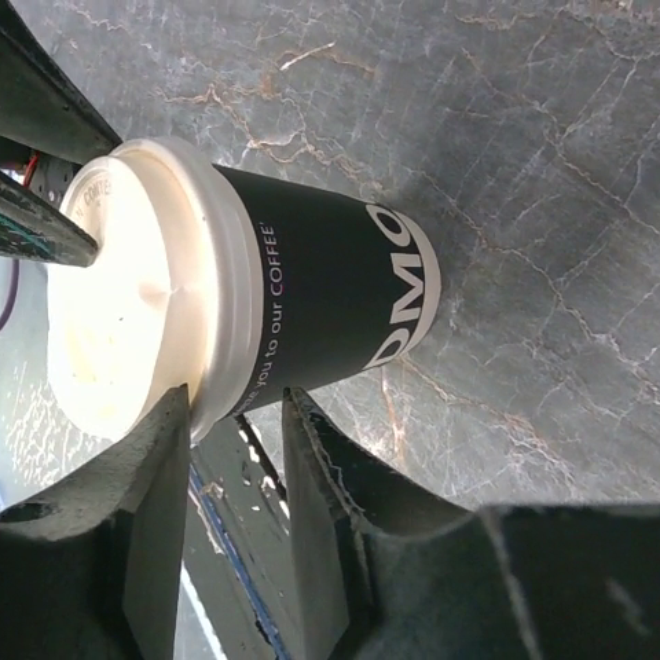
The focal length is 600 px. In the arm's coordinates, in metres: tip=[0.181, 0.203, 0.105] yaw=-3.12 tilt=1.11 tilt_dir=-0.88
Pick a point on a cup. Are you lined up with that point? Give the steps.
Cup: pixel (256, 289)
Spot straight below the gripper: (237, 398)
Offset right in the picture: about 0.005 m
Offset up in the picture: about 0.027 m
Picture right, in the arm's axes = (cos(yaw), sin(yaw)) = (cos(-3.12), sin(-3.12)) = (-1.000, -0.022)
Picture up, in the arm's axes = (-sin(yaw), cos(yaw)) = (0.022, -1.000)
Move = offset right * picture right + offset up * picture up = 0.005 * (-1.000, -0.022) + 0.027 * (0.022, -1.000) = (-0.004, -0.027) m
New position = tip + move = (0.181, 0.203) + (-0.004, -0.027) = (0.177, 0.176) m
Distance to move = sqrt((-0.004)^2 + (-0.027)^2) = 0.027 m
Lined up (within 0.02 m)? 0.027 >= 0.02, so no
